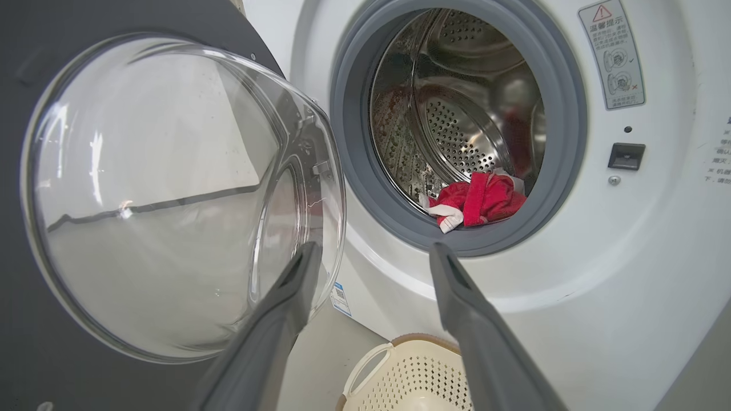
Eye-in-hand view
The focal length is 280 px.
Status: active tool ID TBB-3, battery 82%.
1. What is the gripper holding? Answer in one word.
Nothing
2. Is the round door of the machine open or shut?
It is open.
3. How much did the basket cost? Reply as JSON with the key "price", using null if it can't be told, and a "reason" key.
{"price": null, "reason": "The photo does not show what the basket cost."}
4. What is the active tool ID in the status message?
It is TBB-3.
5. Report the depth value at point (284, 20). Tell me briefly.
The distance between the lens and point (284, 20) is 37.9 centimetres.
